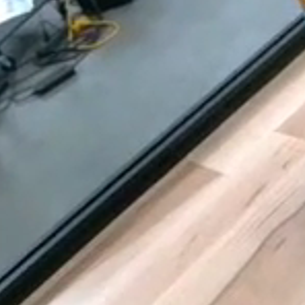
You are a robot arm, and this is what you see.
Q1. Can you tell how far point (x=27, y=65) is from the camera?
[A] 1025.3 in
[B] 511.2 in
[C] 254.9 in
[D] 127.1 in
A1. [D]

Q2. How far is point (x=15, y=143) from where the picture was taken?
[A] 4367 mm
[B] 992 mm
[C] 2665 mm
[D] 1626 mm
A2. [C]

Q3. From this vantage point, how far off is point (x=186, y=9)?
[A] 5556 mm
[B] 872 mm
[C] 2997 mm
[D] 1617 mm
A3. [C]

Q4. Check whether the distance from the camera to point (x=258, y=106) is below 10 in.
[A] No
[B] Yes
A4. [A]

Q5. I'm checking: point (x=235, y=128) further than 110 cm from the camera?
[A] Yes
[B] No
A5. [B]

